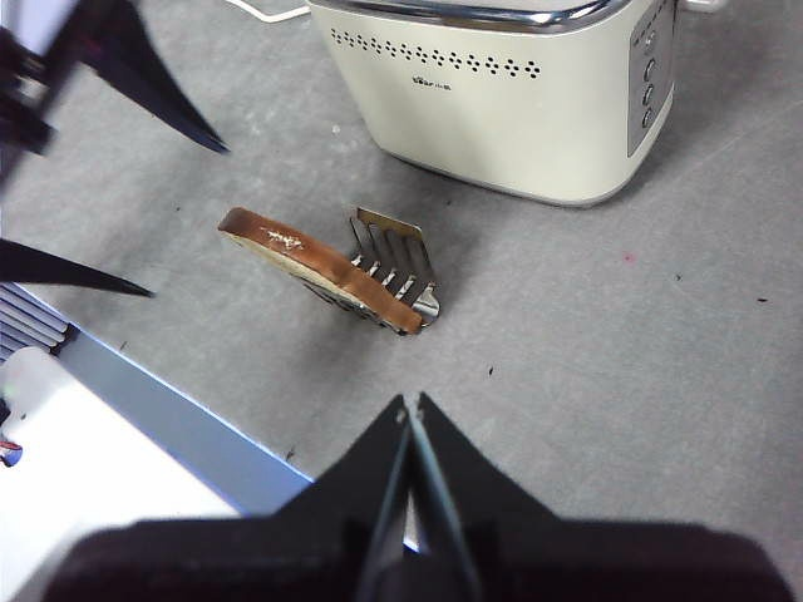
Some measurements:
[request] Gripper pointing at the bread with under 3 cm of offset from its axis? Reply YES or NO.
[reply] NO
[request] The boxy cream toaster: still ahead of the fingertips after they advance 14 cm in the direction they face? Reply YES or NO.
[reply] YES
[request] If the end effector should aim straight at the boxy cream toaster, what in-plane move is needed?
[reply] right by 8.0 cm and up by 6.0 cm
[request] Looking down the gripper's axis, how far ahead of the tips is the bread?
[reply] around 19.3 cm
